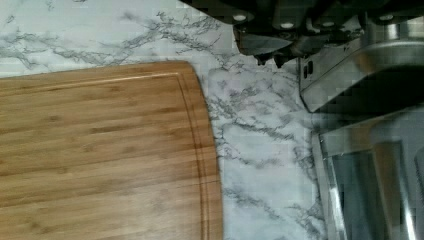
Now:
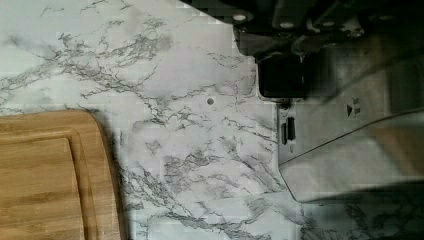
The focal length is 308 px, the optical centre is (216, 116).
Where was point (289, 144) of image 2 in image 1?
[309, 76]
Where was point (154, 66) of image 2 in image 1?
[219, 34]
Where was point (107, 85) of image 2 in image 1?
[191, 46]
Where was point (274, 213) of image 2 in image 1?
[295, 123]
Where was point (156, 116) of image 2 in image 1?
[222, 65]
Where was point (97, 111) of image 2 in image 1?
[188, 62]
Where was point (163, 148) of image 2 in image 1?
[228, 85]
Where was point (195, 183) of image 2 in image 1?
[248, 106]
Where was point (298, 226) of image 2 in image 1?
[309, 130]
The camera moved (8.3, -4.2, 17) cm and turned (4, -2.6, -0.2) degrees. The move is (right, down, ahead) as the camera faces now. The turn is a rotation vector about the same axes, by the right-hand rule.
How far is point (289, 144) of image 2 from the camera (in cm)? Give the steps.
In image 1: (309, 76)
Lens distortion: small
Corrected for the turn = (309, 76) rotated by (-4, 2.6, 0.2) degrees = (324, 98)
Parallax in y = 98 - 144 = -46 px
Pixels from centre = 98 - 116 = -18 px
Depth = (focal length × move down - pixels from centre × move ahead) / parallax = (308 × (-4.2) - (-18) × 17) / (-46) = (-1293.6 - (-306)) / (-46) = -987.6 / (-46) = 21.5 cm
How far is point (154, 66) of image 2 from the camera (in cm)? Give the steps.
In image 1: (219, 34)
Lens distortion: small
Corrected for the turn = (219, 34) rotated by (-4, 2.6, 0.2) degrees = (233, 57)
Parallax in x = 233 - 154 = 79 px
Pixels from centre = 233 - 216 = 17 px
Depth = (focal length × move right - pixels from centre × move ahead) / parallax = (308 × 8.3 - 17 × 17) / 79 = (2556.4 - 289) / 79 = 2267.4 / 79 = 28.7 cm
